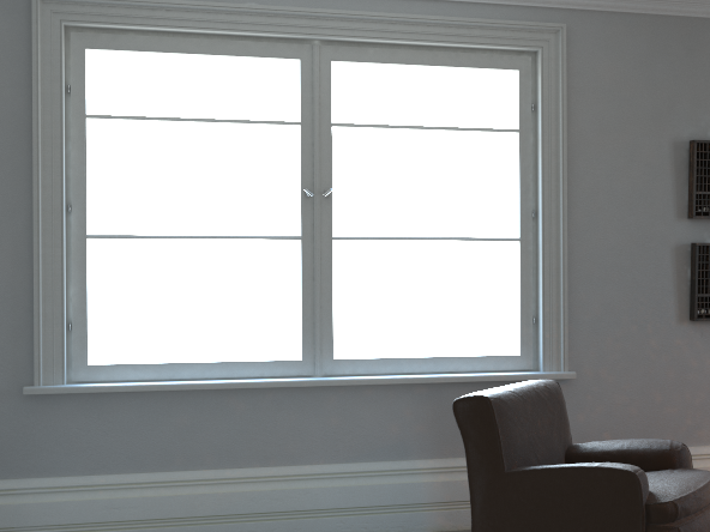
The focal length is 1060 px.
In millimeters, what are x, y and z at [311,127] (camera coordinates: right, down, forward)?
(-210, -675, 5241)

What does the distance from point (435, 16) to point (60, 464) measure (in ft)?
9.13

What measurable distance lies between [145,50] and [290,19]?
0.70m

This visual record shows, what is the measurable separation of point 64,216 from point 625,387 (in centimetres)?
291

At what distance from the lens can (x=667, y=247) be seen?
553 cm

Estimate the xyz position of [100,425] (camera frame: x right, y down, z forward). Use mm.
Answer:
(-1170, 740, 4996)

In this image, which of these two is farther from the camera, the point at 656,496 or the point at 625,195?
the point at 625,195

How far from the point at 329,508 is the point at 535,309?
4.77 ft

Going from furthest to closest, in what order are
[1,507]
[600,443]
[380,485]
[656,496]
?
[380,485]
[1,507]
[600,443]
[656,496]

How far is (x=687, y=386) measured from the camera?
5.53 meters

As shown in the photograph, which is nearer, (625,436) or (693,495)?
(693,495)

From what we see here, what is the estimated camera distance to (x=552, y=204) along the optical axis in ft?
17.7

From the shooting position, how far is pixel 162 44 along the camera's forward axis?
16.8ft

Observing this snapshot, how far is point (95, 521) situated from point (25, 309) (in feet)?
3.34

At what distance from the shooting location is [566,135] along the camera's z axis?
5395 millimetres

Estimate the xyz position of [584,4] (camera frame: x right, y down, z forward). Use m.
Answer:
(1.19, -1.35, 5.45)

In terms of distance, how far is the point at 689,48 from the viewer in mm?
5574

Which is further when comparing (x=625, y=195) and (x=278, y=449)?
(x=625, y=195)

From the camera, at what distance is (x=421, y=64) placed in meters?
5.35

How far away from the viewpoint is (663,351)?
5512mm

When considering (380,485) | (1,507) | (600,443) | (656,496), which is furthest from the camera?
(380,485)

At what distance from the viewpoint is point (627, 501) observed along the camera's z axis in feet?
12.4

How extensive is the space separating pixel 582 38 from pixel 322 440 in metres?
2.44
